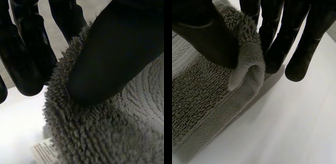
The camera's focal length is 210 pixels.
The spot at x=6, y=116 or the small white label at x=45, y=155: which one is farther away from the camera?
It's the spot at x=6, y=116.
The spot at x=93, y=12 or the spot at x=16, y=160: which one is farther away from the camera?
It's the spot at x=93, y=12.
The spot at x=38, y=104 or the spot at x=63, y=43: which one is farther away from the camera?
It's the spot at x=63, y=43.
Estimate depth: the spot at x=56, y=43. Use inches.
About 24.2in from the camera.
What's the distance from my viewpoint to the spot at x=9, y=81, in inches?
Estimated at 23.0in.
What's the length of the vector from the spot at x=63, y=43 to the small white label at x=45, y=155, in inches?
That's roughly 17.5in.
